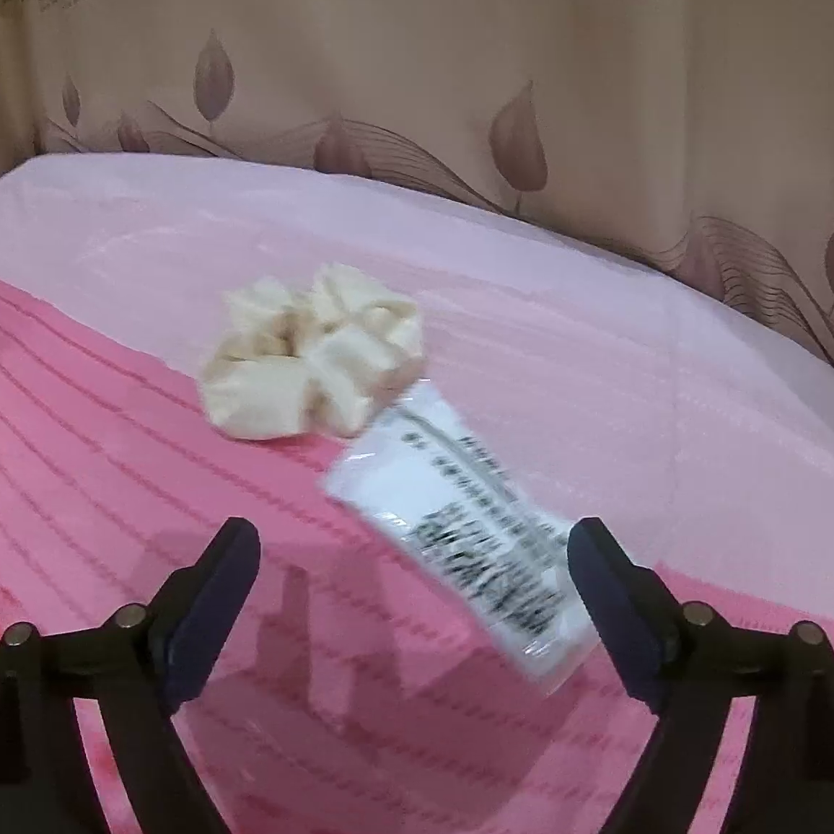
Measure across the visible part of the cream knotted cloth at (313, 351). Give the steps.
Real size ≈ 8.8 cm
Endpoints: (214, 355), (422, 347)
Size in the image = sqrt((422 - 214)^2 + (355 - 347)^2) = 208 px
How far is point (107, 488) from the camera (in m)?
0.149
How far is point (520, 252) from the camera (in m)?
0.266
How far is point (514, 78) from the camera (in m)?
0.215
